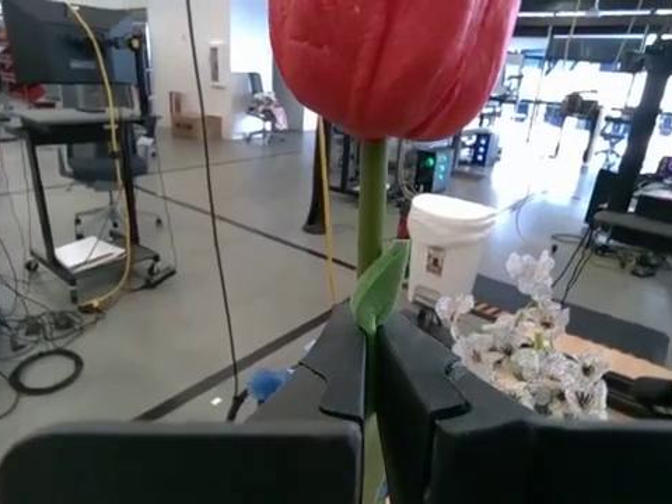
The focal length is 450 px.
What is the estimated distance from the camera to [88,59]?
2.134 metres

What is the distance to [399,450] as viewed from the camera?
77 millimetres

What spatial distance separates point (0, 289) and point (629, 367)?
2679mm

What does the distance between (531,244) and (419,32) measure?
3.970 meters

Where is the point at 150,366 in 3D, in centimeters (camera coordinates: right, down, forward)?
(-84.3, 51.8, 202.7)

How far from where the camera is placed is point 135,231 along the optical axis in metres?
2.819

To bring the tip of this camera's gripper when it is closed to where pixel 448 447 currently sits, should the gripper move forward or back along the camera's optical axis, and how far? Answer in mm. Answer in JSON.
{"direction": "back", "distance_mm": 55}

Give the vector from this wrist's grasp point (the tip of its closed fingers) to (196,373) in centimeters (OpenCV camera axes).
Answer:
(-63.2, 52.3, 189.9)

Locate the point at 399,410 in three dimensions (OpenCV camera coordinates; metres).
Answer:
(0.011, 0.026, 0.075)

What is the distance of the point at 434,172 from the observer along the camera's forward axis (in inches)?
185.17

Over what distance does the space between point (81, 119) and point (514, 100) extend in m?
4.598

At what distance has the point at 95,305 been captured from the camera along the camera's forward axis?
2.408 meters

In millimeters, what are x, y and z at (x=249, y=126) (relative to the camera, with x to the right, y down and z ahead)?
(-1128, -1636, 5916)

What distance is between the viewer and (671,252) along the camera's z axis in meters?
1.056

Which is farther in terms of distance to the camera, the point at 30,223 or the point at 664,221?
the point at 30,223

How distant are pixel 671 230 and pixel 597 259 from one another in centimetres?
281.0

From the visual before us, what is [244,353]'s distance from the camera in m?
2.173

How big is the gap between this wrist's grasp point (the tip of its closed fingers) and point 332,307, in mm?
2543

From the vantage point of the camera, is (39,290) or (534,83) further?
(534,83)

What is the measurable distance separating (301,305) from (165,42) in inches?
165.69

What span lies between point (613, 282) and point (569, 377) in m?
3.412

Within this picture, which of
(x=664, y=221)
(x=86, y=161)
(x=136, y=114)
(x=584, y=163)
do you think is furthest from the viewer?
(x=584, y=163)

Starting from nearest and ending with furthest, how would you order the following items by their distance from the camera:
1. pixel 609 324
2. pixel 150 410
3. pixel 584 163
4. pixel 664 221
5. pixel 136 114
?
pixel 664 221 < pixel 150 410 < pixel 136 114 < pixel 609 324 < pixel 584 163

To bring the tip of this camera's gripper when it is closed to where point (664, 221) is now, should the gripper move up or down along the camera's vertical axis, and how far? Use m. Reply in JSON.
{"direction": "up", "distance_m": 0.091}

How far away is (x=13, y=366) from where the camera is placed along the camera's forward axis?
194.5cm

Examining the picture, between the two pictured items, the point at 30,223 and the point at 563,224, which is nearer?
the point at 30,223

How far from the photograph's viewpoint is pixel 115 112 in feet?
7.519
